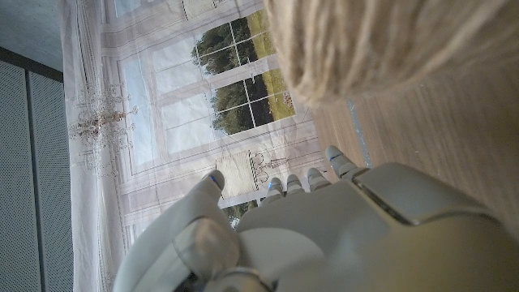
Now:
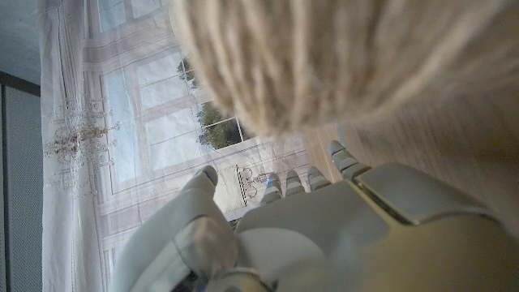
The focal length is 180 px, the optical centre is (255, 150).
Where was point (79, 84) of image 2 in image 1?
[98, 69]
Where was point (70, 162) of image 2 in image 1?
[92, 144]
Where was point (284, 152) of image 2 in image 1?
[296, 139]
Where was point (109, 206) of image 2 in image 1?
[129, 186]
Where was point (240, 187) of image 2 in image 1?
[252, 172]
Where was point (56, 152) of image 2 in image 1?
[80, 135]
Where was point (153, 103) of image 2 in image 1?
[168, 88]
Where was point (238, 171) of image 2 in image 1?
[250, 156]
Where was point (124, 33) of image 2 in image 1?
[139, 18]
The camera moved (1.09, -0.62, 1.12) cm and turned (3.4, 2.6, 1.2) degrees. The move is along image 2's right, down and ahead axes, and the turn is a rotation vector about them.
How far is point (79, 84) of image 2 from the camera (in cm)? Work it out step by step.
Same point in image 1: (98, 69)
Lens distortion: small, but non-square pixels can throw off triangulation
Estimated depth ≈ 63.1 cm
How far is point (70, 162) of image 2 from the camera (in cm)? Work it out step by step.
Same point in image 1: (92, 144)
Lens distortion: small
Corrected for the turn = (92, 144) rotated by (-3.4, -2.6, -1.2) degrees = (76, 158)
Disparity in x = 76 − 70 = 6 px, too small to triangulate
Estimated depth ≈ 58.9 cm
